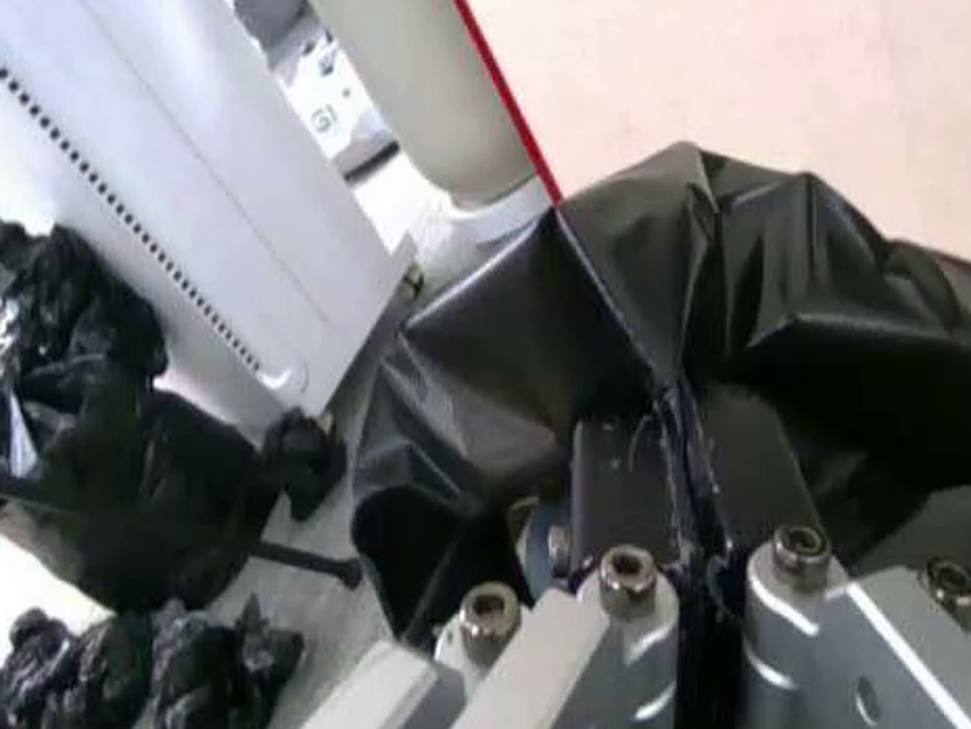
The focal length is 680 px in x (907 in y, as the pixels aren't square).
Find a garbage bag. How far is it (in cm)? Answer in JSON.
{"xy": [220, 677], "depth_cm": 84.2}
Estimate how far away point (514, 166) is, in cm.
105.3
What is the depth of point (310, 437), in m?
1.051
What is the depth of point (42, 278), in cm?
101.3
